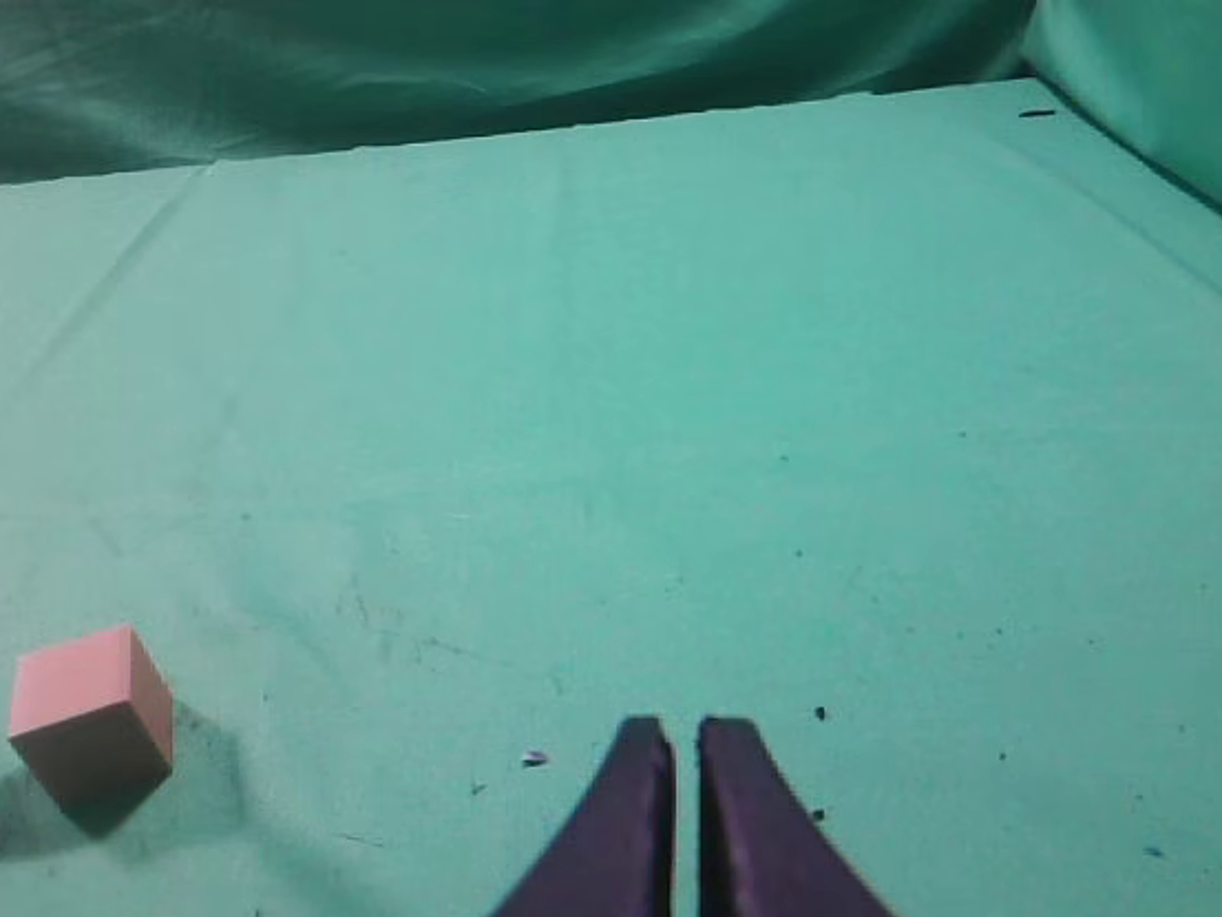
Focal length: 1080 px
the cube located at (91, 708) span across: 4.4 centimeters
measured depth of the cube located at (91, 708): 28.1 centimeters
